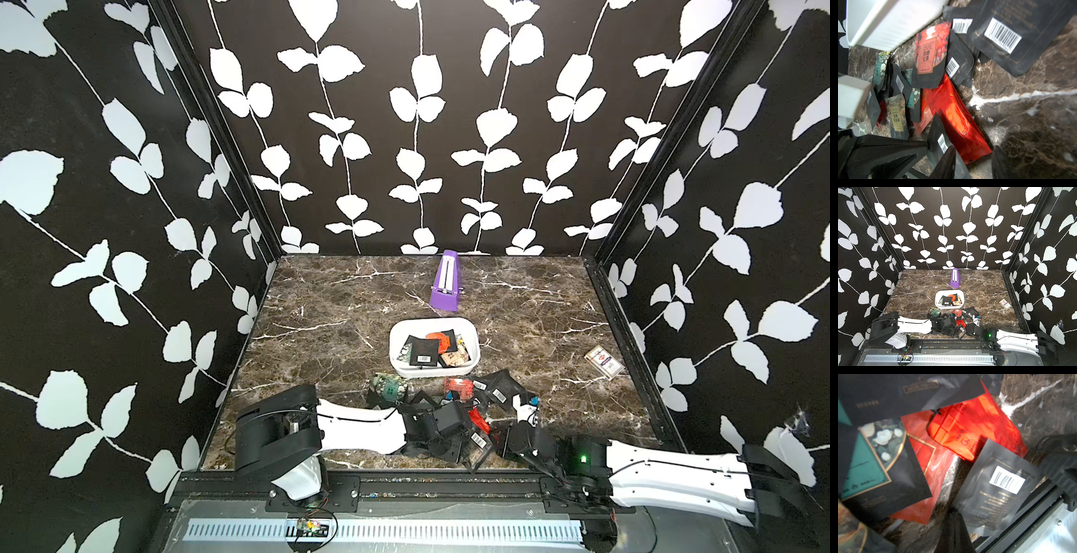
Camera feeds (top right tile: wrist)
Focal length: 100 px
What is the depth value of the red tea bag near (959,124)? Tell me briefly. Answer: The camera is 4.5 inches from the red tea bag near (959,124).
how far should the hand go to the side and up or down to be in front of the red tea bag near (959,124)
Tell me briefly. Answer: 0.6 inches left and 0.3 inches up, roughly.
